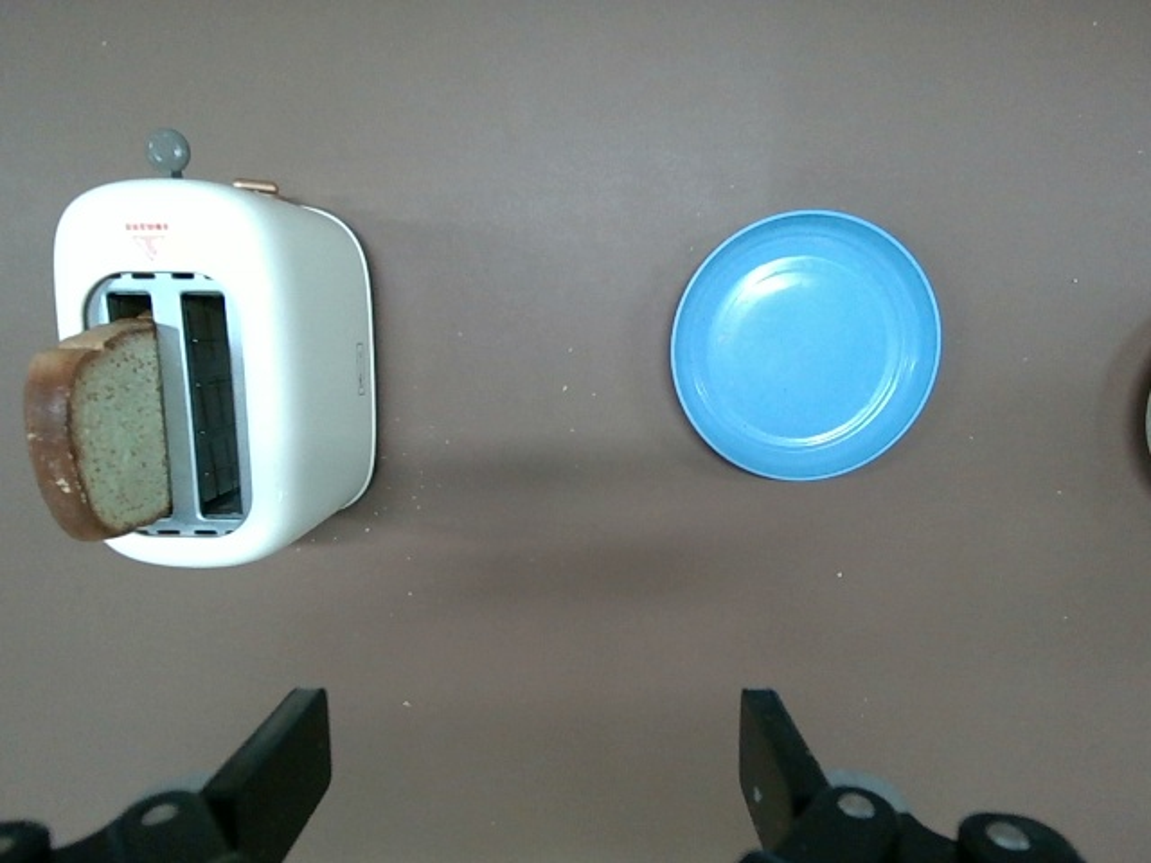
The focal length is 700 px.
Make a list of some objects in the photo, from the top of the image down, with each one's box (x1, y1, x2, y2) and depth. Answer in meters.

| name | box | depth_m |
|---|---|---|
| white toaster | [54, 178, 376, 566] | 0.382 |
| blue plate | [671, 210, 941, 480] | 0.530 |
| bread slice | [23, 318, 171, 541] | 0.335 |

